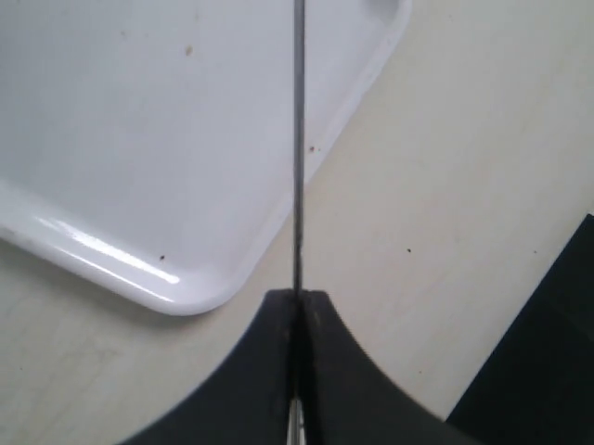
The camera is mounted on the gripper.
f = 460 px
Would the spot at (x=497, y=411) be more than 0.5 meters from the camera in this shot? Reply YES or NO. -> NO
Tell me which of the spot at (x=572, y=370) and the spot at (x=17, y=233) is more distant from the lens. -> the spot at (x=572, y=370)
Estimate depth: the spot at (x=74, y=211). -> approx. 0.20 meters
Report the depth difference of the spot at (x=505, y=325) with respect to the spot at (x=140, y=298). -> approx. 0.07 meters
